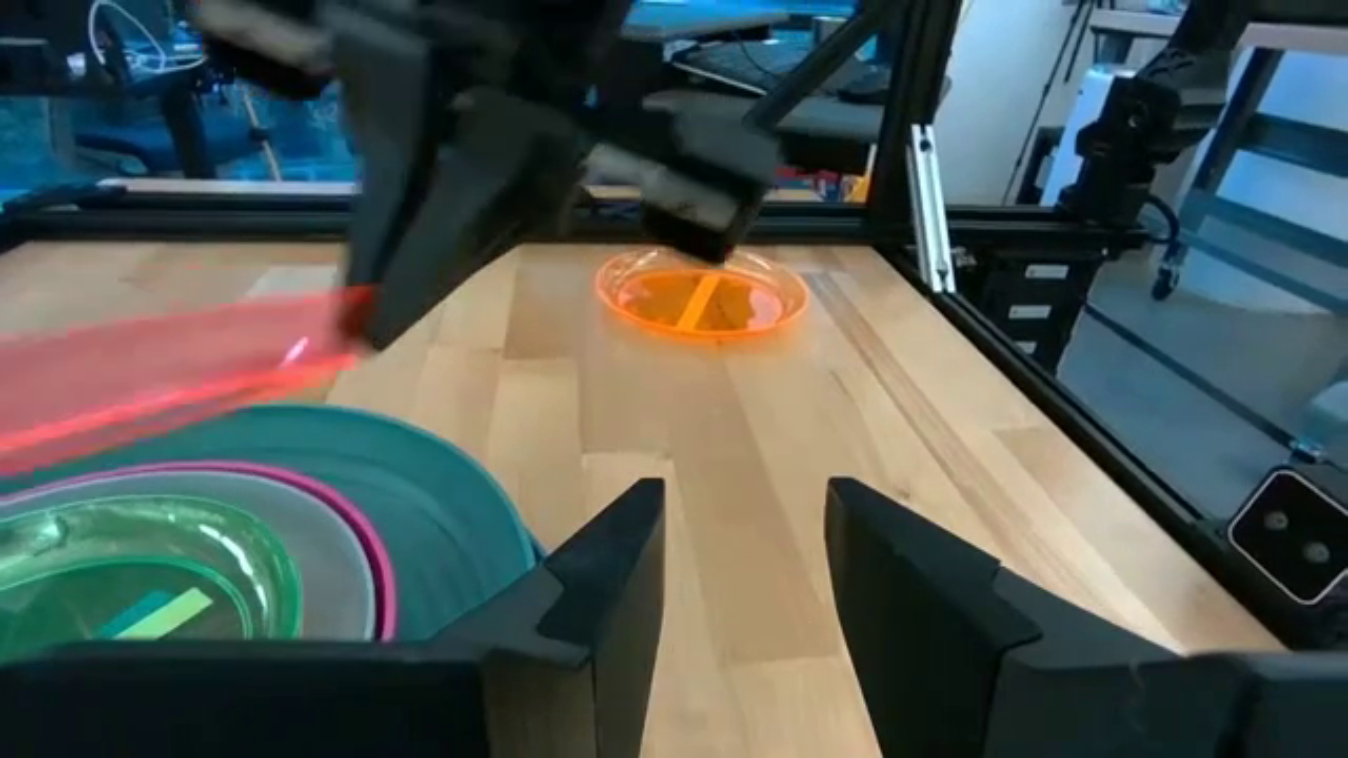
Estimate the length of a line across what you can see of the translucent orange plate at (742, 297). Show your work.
Real size ≈ 16.2 cm
Opposite edges: (596, 289), (806, 299)
Apparent size = √((806 - 596)² + (299 - 289)²) = 210 px
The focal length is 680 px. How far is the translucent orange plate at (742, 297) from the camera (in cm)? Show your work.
Depth = focal length × real size / apparent size = 680 × 16.2 / 210 = 52.5 cm
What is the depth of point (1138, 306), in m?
2.68
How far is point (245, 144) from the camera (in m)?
2.01
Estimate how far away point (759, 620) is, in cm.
27.4
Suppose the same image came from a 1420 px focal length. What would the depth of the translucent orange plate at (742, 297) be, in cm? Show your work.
Depth = focal length × real size / apparent size = 1420 × 16.2 / 210 = 109.5 cm
